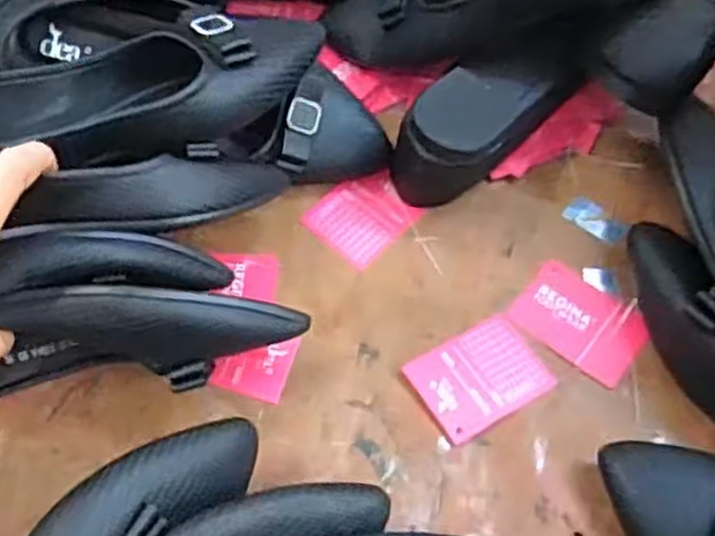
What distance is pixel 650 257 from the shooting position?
1.605 ft

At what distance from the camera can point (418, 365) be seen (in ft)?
1.53

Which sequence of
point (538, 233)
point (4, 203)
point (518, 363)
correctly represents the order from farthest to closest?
point (538, 233)
point (518, 363)
point (4, 203)

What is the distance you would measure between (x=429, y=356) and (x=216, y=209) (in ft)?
0.49

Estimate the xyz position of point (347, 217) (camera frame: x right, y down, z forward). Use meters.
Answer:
(-0.008, -0.032, 0.522)

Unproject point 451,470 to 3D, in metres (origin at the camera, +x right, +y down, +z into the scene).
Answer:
(0.051, 0.112, 0.438)

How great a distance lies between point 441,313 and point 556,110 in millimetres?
170

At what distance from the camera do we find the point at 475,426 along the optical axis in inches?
17.69

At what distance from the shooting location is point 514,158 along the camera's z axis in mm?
546

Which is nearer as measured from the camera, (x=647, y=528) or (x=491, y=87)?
(x=647, y=528)

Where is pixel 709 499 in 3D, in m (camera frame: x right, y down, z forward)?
(0.172, 0.115, 0.404)

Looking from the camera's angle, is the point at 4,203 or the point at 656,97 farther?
the point at 656,97

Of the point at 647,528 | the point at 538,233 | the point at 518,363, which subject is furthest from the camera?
the point at 538,233

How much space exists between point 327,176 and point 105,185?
0.16 metres

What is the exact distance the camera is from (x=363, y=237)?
51.6 centimetres

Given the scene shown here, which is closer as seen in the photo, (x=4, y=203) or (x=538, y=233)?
(x=4, y=203)

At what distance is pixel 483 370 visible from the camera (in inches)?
18.37

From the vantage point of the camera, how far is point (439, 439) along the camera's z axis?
44.5 cm

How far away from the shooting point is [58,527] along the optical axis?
1.085 ft

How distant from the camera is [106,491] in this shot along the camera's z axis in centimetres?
34.1

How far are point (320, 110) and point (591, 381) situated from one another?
230 millimetres

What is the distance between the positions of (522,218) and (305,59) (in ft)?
0.58

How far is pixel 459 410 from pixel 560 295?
10.4cm
